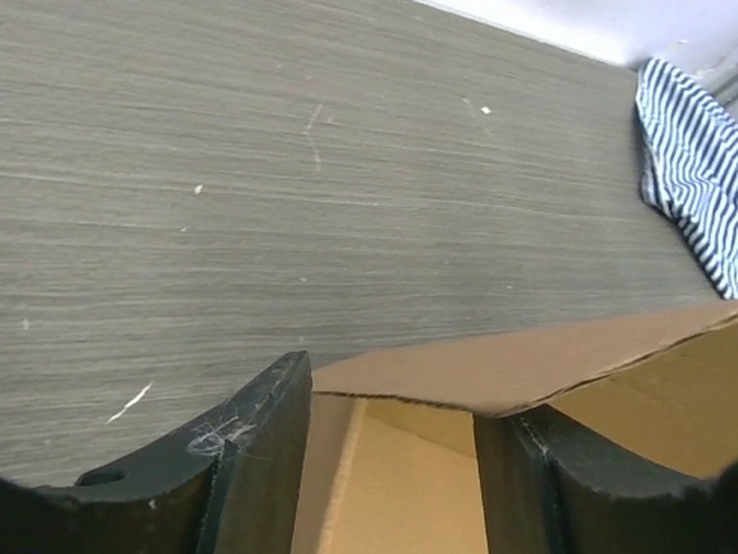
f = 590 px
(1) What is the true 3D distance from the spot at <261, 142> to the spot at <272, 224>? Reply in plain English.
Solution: 5.6cm or so.
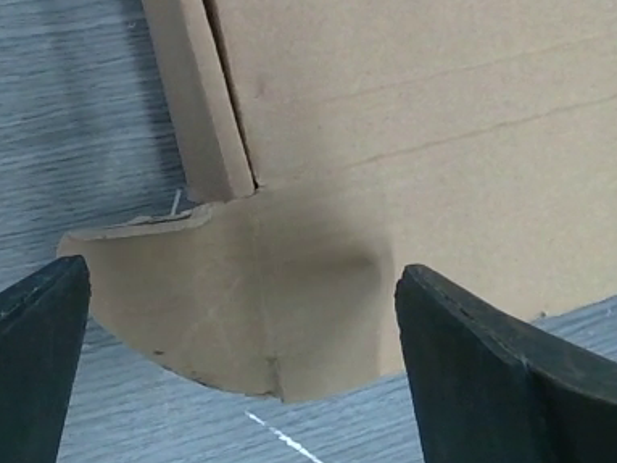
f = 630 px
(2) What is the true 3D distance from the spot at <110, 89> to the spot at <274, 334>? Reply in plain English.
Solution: 9.4cm or so.
